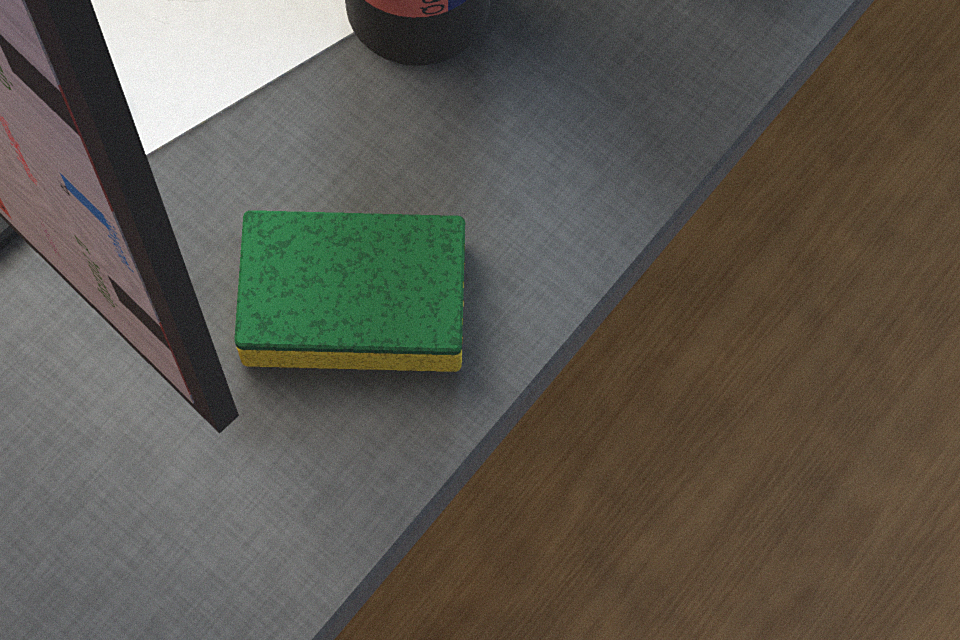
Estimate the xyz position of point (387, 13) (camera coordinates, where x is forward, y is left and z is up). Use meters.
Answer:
(0.733, 0.036, 0.120)

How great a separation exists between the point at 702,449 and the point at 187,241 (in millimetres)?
697

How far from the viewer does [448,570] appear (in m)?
1.34

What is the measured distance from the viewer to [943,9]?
1.50 meters

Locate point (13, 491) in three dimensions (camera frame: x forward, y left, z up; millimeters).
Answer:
(707, 176, -65)

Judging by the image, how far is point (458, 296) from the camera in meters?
0.71

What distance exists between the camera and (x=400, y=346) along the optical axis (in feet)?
2.30

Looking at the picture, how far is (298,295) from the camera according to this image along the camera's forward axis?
0.71m

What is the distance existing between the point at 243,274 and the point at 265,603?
123mm

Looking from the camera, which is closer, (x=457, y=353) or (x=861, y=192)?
(x=457, y=353)

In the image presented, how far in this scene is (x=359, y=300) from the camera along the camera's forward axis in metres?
0.71

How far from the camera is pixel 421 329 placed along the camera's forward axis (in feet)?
2.31

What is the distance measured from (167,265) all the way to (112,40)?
353mm

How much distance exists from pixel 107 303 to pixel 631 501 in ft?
2.81

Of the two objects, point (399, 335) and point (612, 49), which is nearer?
point (399, 335)

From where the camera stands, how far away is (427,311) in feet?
2.32

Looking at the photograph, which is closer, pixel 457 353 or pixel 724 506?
pixel 457 353
